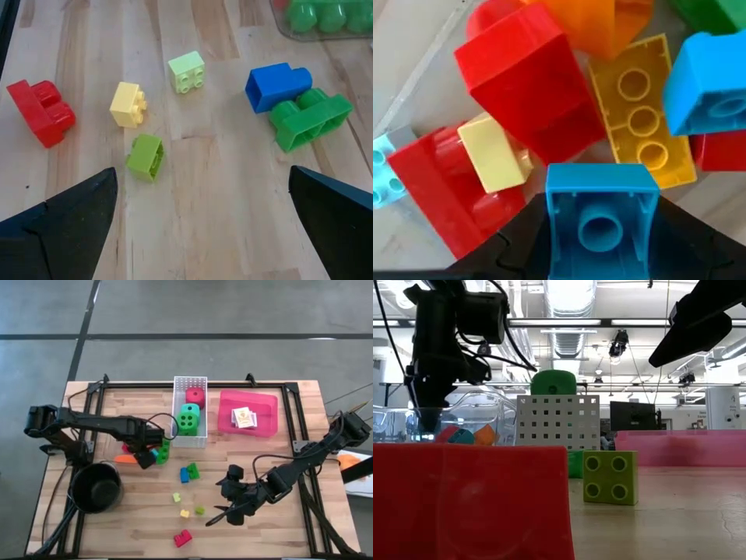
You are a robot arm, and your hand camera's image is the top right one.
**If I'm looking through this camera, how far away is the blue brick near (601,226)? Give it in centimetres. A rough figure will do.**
9 centimetres

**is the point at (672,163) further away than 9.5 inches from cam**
Nope

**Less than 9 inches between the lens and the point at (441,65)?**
Yep

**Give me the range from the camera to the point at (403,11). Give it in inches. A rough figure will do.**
6 inches

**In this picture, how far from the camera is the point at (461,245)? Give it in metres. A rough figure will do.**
0.16 metres

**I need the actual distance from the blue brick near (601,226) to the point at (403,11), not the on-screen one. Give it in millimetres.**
143 millimetres

